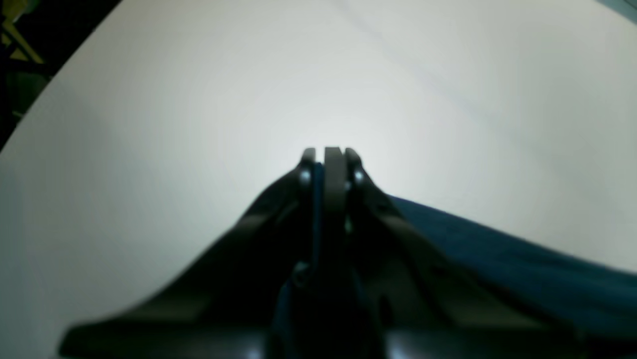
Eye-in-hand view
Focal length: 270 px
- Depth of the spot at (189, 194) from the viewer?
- 222 millimetres
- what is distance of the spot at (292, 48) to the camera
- 302 millimetres
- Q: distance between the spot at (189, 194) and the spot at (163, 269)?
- 59 millimetres
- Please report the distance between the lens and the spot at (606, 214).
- 209 millimetres
